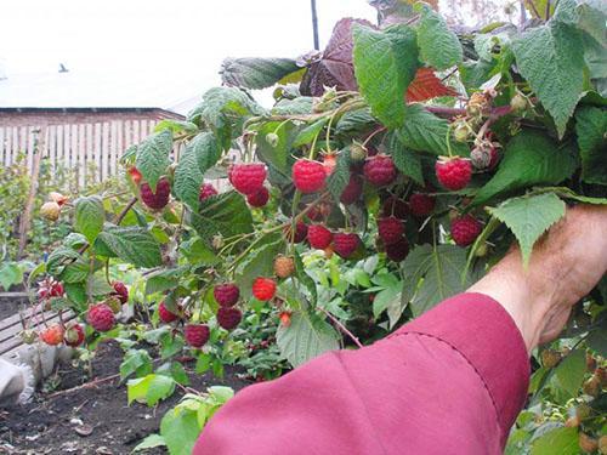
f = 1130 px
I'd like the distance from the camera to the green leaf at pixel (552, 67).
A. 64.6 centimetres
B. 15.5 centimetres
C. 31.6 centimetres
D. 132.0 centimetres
A
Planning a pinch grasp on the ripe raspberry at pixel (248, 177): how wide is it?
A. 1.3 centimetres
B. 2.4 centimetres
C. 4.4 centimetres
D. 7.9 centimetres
B
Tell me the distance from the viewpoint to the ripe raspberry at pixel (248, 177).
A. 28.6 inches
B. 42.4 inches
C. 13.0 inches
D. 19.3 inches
A
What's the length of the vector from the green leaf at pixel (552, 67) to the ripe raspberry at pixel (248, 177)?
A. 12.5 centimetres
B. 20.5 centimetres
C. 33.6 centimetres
B
